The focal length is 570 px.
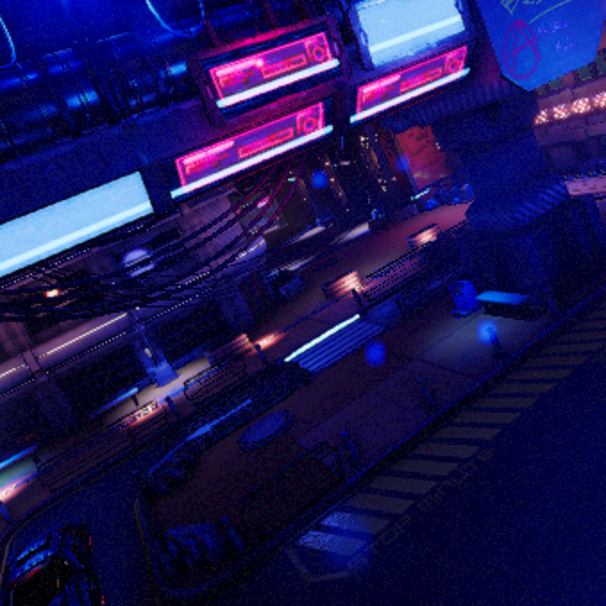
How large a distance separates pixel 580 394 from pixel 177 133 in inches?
466

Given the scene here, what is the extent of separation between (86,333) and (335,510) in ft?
66.3

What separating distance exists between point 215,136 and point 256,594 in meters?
10.3

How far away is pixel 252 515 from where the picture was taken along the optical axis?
16.6 m

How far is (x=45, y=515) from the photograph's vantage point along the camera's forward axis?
24.1m

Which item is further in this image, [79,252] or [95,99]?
[79,252]

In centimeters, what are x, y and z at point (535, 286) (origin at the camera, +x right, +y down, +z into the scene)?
(834, -60, 1944)

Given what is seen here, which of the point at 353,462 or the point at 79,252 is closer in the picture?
the point at 353,462

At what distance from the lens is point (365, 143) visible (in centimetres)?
4683

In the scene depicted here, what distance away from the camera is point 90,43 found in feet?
39.2

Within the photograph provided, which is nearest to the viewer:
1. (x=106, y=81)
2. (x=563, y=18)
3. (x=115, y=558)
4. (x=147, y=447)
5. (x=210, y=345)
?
(x=106, y=81)

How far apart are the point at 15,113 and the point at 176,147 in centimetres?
298

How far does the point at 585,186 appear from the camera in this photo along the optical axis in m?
31.0

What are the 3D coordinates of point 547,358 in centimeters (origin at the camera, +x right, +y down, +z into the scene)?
(750, 166, 1673)

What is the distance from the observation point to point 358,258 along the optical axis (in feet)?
131

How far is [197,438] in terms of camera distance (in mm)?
21939

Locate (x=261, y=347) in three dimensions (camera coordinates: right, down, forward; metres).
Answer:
(-1.88, 2.14, 30.67)

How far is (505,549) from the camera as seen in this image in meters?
11.3

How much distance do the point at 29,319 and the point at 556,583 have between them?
38.4 ft

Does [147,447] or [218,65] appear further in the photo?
[147,447]

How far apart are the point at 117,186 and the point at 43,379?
69.1ft

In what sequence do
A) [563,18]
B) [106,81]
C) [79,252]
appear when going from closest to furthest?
[106,81] → [563,18] → [79,252]

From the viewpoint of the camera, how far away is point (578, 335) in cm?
1707
